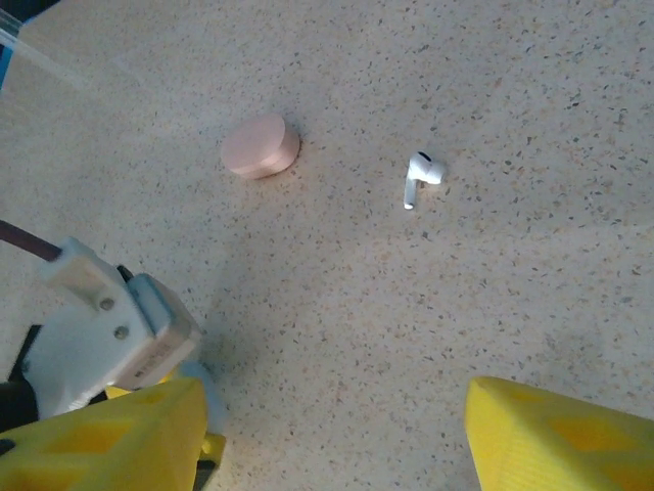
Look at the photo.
left or right from the gripper to the white stemmed earbud: right
the pink rounded case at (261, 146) side relative to gripper (left/right): left
forward gap from the gripper tips along the gripper's pointing direction to the pink rounded case (centimeters): 21.3
the white stemmed earbud distance along gripper axis (centimeters): 15.6
